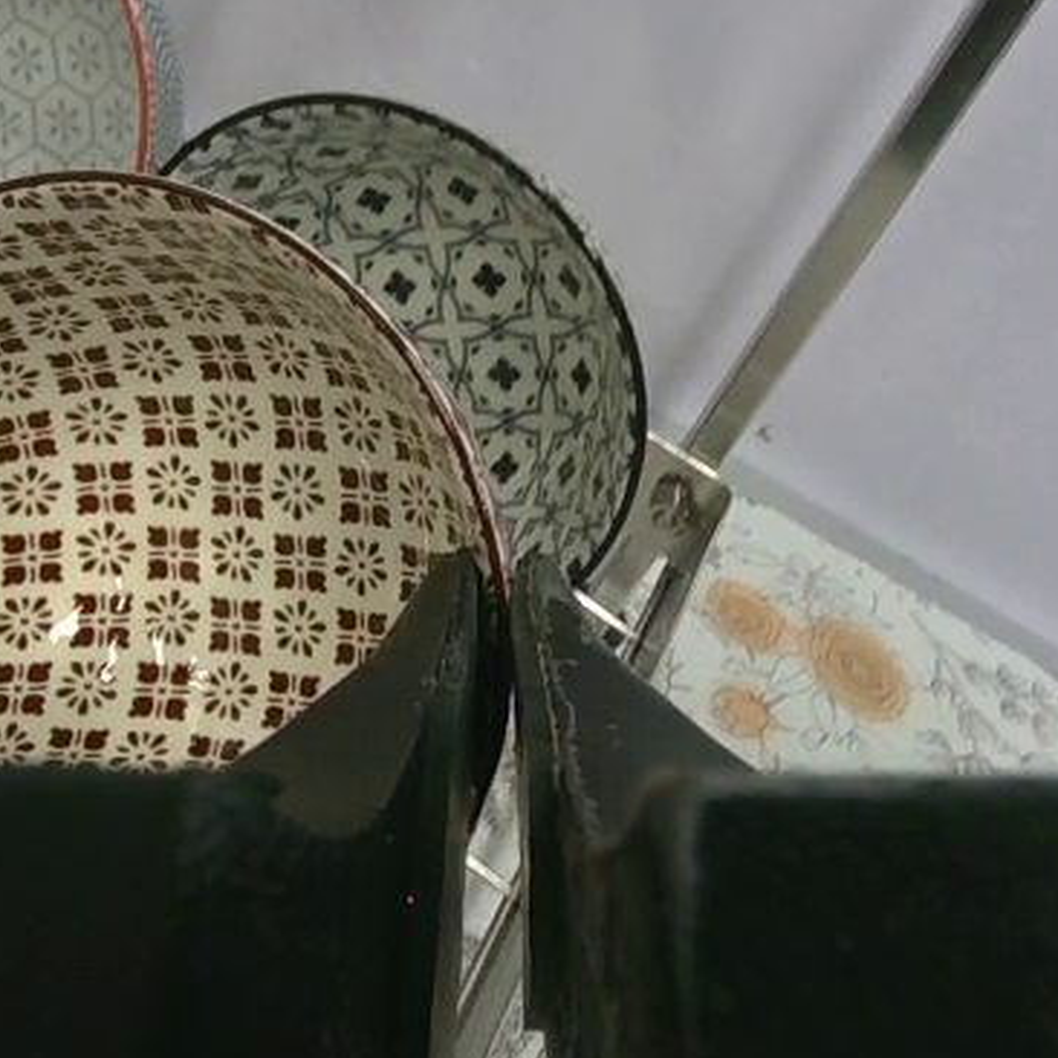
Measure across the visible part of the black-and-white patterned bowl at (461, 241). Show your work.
True span ≈ 9.6 cm
Opposite edges: (285, 99), (634, 481)
Span in the image = √((634 − 285)² + (481 − 99)²) = 517 px
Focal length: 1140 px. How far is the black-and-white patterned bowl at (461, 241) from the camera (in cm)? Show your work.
Depth = focal length × true span ÷ span in the image = 1140 × 9.6 ÷ 517 = 21.2 cm
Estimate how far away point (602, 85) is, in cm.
39.5
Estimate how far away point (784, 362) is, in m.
0.259
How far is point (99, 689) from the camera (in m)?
0.183
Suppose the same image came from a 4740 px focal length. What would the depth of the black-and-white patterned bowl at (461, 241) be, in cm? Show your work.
Depth = focal length × true span ÷ span in the image = 4740 × 9.6 ÷ 517 = 88.0 cm
